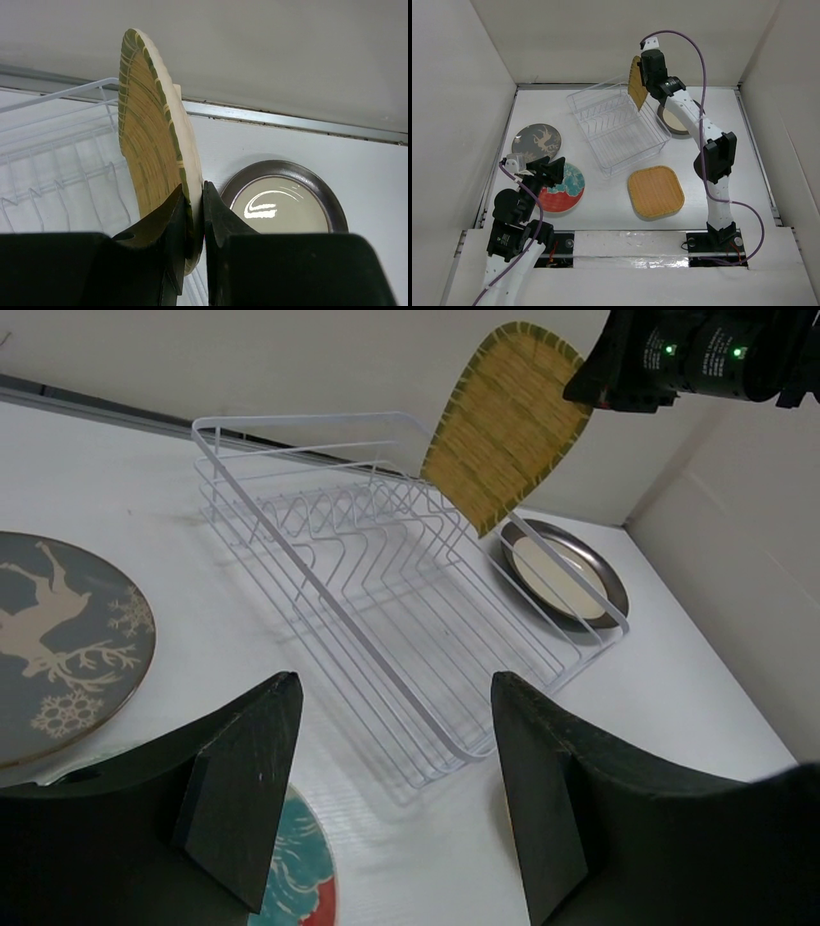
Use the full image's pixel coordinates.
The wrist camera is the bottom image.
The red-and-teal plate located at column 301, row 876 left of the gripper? Yes
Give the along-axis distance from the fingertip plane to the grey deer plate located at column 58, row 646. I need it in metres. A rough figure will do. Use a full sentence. The forward distance from the fingertips along the tool axis to the grey deer plate located at column 58, row 646 is 0.15 metres.
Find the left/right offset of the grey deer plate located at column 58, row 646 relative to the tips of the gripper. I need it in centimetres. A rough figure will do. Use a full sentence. Seen from the wrist camera, the grey deer plate located at column 58, row 646 is offset from the fingertips by 27 centimetres left.
